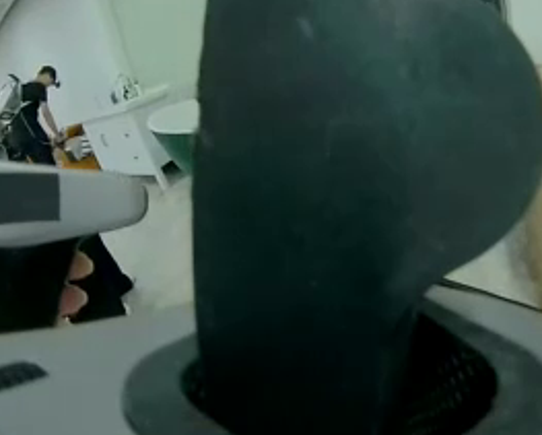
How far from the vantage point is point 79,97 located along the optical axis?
343.7 centimetres

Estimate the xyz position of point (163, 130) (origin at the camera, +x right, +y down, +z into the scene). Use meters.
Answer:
(-0.651, -0.484, 1.826)

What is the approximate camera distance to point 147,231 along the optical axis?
2.214 meters

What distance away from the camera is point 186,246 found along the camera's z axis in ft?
6.215

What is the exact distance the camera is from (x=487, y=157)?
4.6 cm

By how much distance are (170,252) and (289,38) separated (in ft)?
6.441

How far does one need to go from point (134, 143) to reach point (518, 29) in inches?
112.56

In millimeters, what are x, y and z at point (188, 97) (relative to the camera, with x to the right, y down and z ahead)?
(-782, -1038, 2717)

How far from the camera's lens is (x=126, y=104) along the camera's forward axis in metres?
2.368

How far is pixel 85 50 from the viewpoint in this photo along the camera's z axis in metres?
2.943

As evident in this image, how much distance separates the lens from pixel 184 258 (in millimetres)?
1804

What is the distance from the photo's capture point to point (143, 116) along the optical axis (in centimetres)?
247.4

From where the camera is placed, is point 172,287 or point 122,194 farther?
point 172,287

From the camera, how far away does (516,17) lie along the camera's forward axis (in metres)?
1.014

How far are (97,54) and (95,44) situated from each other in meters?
0.107

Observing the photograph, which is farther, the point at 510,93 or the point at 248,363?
the point at 248,363

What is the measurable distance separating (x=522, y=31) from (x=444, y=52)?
1795 mm

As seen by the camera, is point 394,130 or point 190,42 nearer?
point 394,130

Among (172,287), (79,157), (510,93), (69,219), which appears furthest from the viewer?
(79,157)

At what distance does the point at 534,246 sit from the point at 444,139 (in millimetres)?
1193

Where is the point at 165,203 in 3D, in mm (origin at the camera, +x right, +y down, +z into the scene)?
(-820, -92, 2504)

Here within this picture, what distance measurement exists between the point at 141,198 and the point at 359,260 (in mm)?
134

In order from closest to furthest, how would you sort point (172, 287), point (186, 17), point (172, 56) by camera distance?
point (172, 287), point (186, 17), point (172, 56)
